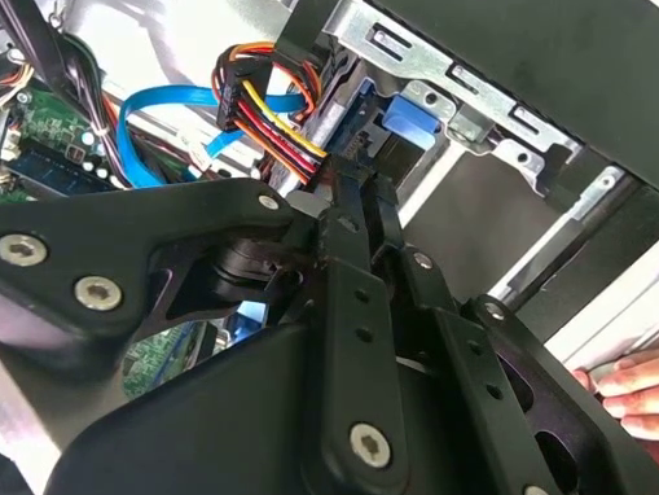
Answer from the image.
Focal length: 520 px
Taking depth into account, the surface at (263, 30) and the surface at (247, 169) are 0.082 m apart.
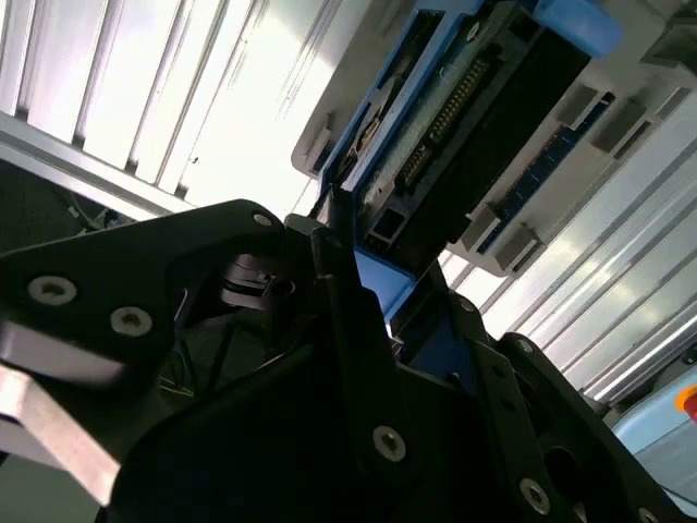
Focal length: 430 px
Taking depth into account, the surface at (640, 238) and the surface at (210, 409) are 0.385 m apart.
